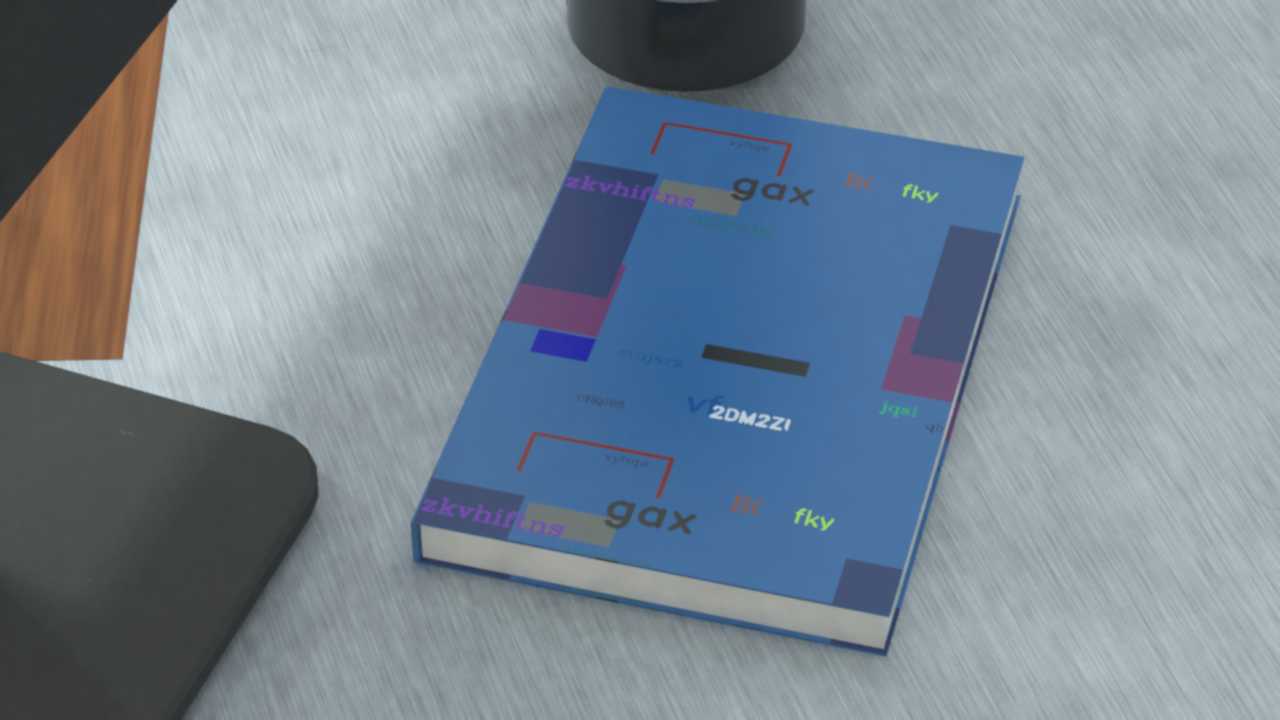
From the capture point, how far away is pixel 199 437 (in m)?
1.045

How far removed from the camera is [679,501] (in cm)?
101.2

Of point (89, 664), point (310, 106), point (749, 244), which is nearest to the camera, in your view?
point (89, 664)

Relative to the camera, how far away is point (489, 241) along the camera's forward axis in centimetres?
112.7

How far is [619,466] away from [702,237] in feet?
0.361

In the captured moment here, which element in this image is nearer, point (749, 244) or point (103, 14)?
point (103, 14)

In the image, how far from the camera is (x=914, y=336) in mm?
1065

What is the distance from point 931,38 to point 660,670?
32.0 cm

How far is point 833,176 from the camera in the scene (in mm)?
1122

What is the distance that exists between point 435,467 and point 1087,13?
0.339m

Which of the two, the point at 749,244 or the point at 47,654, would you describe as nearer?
the point at 47,654

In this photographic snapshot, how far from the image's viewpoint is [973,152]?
1131 mm

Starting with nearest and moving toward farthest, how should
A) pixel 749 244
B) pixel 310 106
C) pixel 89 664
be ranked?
pixel 89 664
pixel 749 244
pixel 310 106

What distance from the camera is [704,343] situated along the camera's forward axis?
1063 millimetres

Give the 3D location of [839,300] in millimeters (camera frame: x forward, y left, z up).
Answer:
(1077, -65, 19)

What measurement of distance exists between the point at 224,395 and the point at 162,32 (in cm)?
19.5

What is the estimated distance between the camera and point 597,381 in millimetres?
1050

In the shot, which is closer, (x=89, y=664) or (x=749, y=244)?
(x=89, y=664)

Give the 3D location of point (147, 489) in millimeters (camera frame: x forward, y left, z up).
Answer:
(1028, 153, -40)

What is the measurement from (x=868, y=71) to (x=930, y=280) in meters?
0.135

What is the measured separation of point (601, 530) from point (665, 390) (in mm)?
64

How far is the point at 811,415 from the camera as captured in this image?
103.9cm

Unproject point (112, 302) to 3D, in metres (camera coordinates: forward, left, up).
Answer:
(1.105, 0.176, 0.019)
